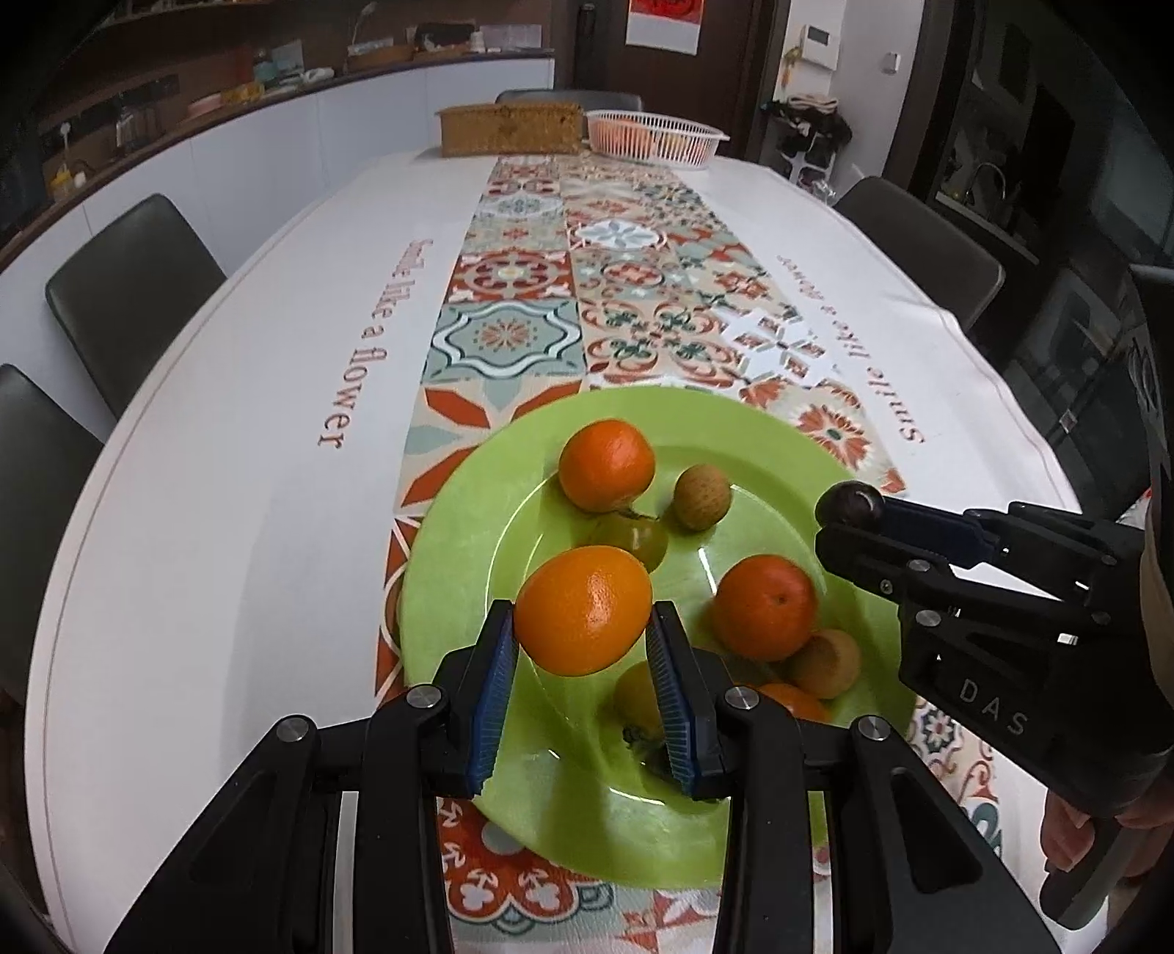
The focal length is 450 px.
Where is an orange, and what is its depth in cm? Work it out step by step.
Position in the image: (580, 610)
Opposite edges: (528, 655), (640, 563)
Apparent size = sqrt((640 - 528)**2 + (655 - 563)**2) = 145 px
True size ~ 3.7 cm
Distance = focal length * true size / apparent size = 450 * 3.7 / 145 = 11.5 cm
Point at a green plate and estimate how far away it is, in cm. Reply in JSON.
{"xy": [569, 789], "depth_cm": 12.7}
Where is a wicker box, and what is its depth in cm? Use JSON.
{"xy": [495, 127], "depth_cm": 58.5}
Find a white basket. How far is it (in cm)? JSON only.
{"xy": [646, 137], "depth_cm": 59.8}
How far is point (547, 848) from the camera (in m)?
0.11
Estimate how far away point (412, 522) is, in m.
0.20
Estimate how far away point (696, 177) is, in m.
0.60
